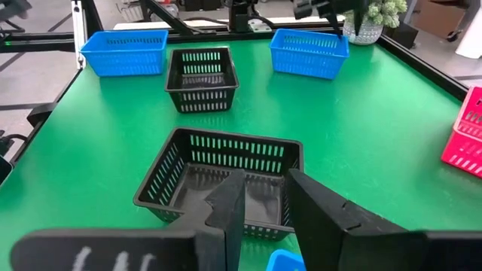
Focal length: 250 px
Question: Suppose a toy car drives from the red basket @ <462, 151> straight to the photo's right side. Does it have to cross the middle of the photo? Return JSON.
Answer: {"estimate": "no"}

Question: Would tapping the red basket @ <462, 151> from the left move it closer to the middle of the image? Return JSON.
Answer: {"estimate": "no"}

